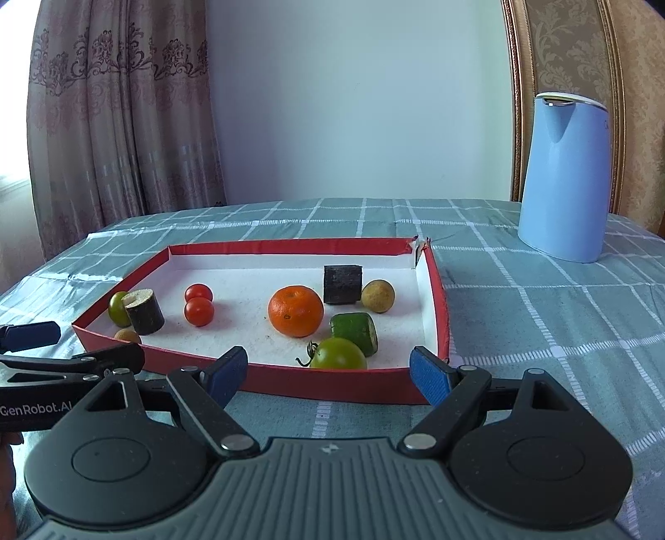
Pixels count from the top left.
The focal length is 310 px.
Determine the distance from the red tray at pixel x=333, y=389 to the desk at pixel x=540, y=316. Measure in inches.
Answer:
About 8.2 in.
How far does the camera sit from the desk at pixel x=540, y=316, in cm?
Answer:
That's 24.0 cm.
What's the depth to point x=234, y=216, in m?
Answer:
I'd say 0.610 m.
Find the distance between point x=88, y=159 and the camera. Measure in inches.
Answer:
29.7 in from the camera.
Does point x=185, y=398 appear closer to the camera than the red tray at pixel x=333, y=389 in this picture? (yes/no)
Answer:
yes
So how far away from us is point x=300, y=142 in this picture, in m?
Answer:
Looks like 1.160 m.
